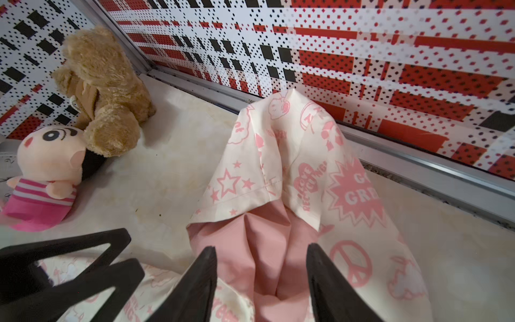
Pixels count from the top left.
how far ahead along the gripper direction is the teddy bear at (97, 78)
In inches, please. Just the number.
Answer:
8.3
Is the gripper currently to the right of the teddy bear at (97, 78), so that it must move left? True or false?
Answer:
true
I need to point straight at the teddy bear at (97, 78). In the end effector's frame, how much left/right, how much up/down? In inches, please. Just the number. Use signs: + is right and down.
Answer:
[-9.2, -2.7]
